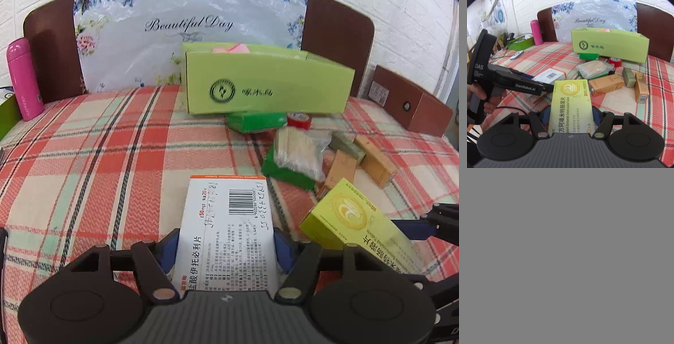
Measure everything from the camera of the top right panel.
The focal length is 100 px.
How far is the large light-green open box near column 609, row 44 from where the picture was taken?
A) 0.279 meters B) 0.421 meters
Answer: A)
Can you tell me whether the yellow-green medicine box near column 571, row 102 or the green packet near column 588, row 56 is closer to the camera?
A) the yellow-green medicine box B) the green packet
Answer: A)
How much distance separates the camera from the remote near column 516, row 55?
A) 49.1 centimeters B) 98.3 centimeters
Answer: A)
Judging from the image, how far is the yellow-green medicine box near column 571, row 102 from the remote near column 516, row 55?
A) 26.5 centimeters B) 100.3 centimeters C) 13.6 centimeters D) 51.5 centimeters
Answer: D)
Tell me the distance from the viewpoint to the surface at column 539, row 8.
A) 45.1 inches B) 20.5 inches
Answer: B)
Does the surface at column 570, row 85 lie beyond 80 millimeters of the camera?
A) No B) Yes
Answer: B)
